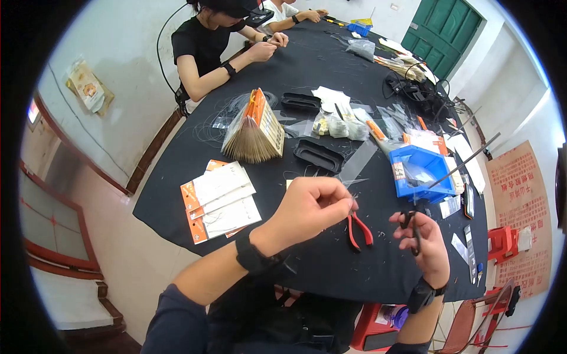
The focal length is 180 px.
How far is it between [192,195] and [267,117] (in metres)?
0.214

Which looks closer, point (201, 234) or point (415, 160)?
point (201, 234)

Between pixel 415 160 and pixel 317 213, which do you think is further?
pixel 415 160

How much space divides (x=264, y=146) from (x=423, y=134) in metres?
0.561

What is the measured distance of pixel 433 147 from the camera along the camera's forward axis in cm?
48.3

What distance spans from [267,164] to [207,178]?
13.4cm

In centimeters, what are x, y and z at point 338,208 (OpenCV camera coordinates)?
(5.2, 2.4, 20.8)

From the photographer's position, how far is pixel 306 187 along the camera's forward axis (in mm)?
220

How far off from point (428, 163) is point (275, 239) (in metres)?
0.470

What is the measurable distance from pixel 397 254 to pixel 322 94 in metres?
0.487

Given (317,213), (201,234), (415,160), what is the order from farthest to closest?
(415,160) → (201,234) → (317,213)

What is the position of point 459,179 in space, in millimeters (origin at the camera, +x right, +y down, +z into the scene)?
(555, -32, 421)

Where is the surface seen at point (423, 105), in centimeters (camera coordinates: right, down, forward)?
(53.0, -34.4, 54.8)

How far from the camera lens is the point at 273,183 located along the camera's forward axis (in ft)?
1.228

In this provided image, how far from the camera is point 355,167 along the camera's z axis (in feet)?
1.367

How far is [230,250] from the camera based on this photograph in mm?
265

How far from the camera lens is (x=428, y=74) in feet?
2.599

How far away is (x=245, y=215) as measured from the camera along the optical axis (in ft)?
1.102

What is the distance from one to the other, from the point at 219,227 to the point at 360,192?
30.8 centimetres

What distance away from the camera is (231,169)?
0.365m

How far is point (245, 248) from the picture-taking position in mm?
224

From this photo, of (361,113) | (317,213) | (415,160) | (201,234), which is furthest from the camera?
(361,113)
